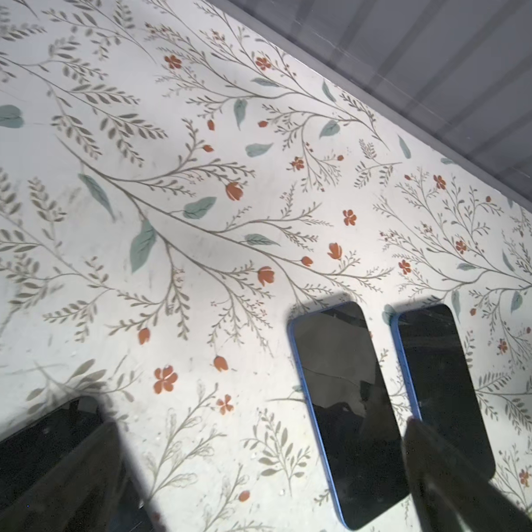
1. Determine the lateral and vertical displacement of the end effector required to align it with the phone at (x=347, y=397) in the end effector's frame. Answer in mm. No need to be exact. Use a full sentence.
To center the phone at (x=347, y=397) on the tool axis, the gripper moves 69 mm to the right and 104 mm down.
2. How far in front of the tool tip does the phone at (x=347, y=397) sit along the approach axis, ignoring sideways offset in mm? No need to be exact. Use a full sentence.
Only counting the approach direction, the phone at (x=347, y=397) is forward of the fingertip plane by 103 mm.
